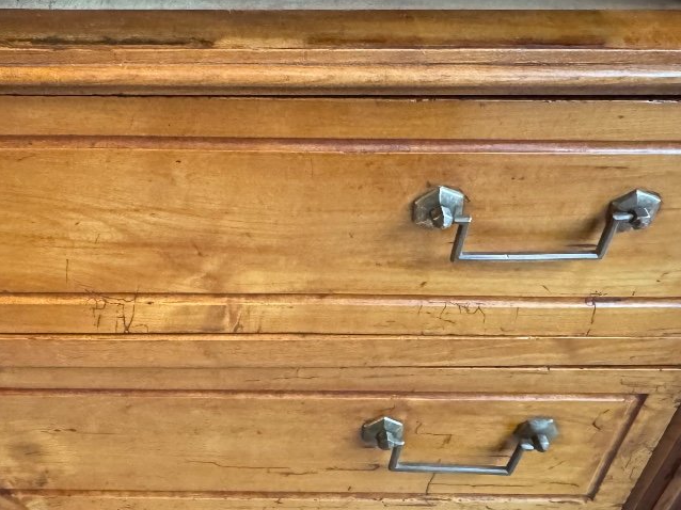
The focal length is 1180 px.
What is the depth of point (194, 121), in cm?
75.5
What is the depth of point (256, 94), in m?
0.745
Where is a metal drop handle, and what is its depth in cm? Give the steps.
Pixel: (453, 213)
Endpoints: (411, 218), (649, 223)
Size in the image = √((649 − 411)² + (223 − 218)²) = 238 px
Actual size ≈ 15.8 cm
Depth = focal length × actual size ÷ size in the image = 1180 × 15.8 ÷ 238 = 78.3 cm
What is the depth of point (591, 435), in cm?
91.0
